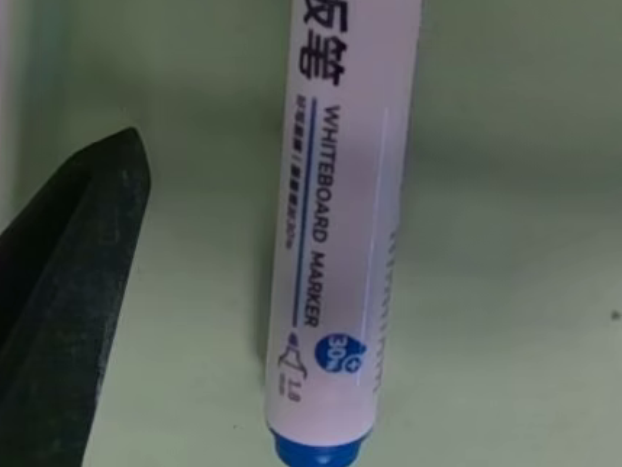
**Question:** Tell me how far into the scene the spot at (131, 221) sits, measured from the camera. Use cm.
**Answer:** ~12.6 centimetres

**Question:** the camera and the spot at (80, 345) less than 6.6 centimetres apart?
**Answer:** no

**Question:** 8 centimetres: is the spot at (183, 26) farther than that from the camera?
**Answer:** yes

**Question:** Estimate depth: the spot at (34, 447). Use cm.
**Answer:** ~8.9 centimetres

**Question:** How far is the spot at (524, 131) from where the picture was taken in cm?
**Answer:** ~12.7 centimetres

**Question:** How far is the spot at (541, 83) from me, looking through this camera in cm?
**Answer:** ~12.4 centimetres

